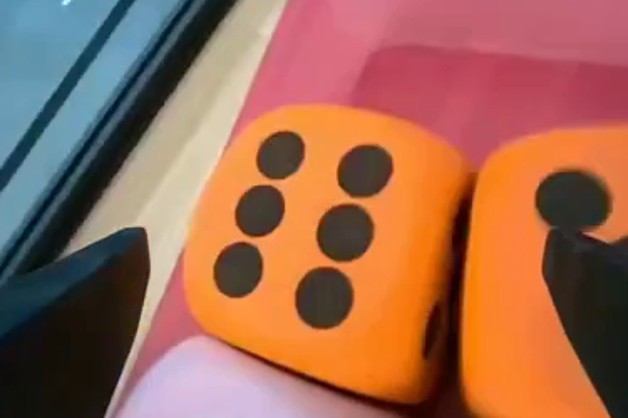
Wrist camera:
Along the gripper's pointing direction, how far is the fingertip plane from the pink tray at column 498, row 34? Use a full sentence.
Moving straight along its axis, the tool tip reaches the level of the pink tray at column 498, row 34 after 16.9 centimeters.
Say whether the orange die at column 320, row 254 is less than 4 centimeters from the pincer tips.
no
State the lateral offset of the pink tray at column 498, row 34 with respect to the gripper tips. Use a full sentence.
Taken left-right from the claw, the pink tray at column 498, row 34 is located 9.0 centimeters to the right.
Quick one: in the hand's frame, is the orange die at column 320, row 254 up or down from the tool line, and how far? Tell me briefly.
The gripper should go 3.3 centimeters down.
